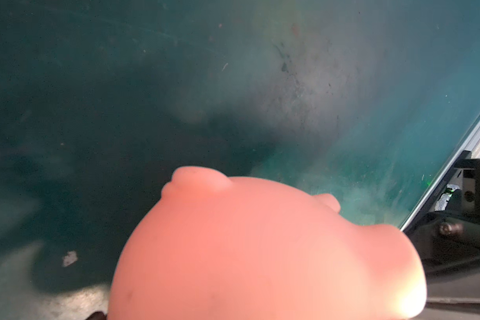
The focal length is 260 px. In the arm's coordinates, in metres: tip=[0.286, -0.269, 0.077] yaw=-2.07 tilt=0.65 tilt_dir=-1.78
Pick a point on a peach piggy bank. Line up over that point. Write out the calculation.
Peach piggy bank: pixel (257, 289)
Spot straight below the gripper: (241, 303)
Gap right in the picture ≈ -0.007 m (measured parallel to the ground, though from here the point appears right of the landing spot)
Gap up in the picture ≈ 0.020 m
Picture right, in the arm's axes = (cos(yaw), sin(yaw)) = (cos(-2.07), sin(-2.07)) = (-0.479, -0.878)
Picture up, in the arm's axes = (-sin(yaw), cos(yaw)) = (0.878, -0.479)
Move = gap right · picture right + gap up · picture up = -0.007 · (-0.479, -0.878) + 0.020 · (0.878, -0.479) = (0.021, -0.003) m
New position = tip + move = (0.286, -0.269) + (0.021, -0.003) = (0.307, -0.272) m
Length of the move = √(0.021² + (-0.003)²) = 0.021 m
Already lined up (within 0.02 m)? 0.021 ≥ 0.02, so no
